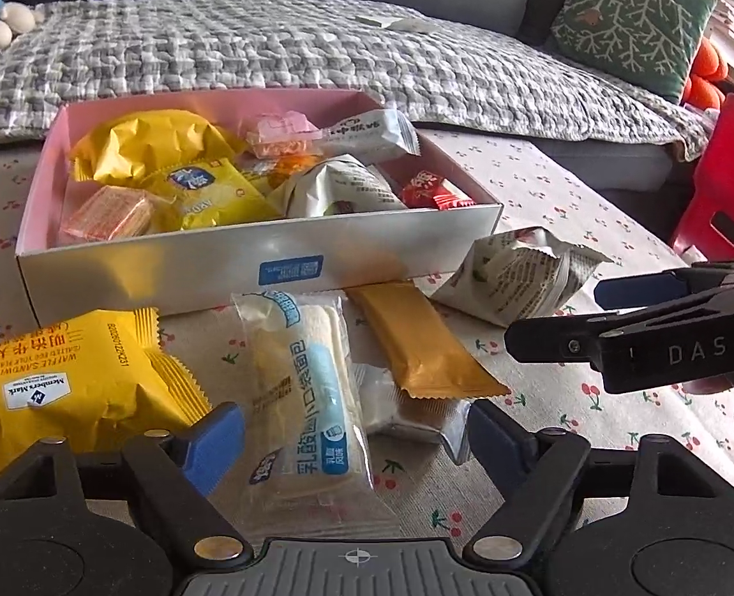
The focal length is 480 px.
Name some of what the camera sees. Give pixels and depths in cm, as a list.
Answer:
- pink-lined snack box [257,262]: 21.4 cm
- yellow waffle pack [46,402]: 12.6 cm
- white newsprint pack [519,275]: 22.6 cm
- gold bar [417,345]: 19.6 cm
- green cushion [634,20]: 87.4 cm
- small silver pack [423,422]: 17.4 cm

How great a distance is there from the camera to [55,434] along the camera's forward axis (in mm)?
131

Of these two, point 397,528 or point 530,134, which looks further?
point 530,134

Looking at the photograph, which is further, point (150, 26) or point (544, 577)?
point (150, 26)

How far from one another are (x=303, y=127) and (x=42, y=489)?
0.267 meters

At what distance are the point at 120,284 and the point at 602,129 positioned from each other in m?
0.656

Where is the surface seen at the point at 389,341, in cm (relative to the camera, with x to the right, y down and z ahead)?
(1.0, 1.8, 20.1)

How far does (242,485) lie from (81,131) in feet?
0.954

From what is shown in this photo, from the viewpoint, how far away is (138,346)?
0.553ft

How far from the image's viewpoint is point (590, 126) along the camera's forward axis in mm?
581

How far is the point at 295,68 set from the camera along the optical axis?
40.5 cm

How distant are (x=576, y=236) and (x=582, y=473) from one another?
1.049 ft

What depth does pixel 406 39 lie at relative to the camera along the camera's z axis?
0.492 metres

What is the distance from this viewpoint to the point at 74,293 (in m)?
0.180

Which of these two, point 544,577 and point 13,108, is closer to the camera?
point 544,577

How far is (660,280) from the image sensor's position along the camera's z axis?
0.231 metres

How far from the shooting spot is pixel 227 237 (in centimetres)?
19.8

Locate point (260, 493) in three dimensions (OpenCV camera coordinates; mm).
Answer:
(-35, 64, 144)
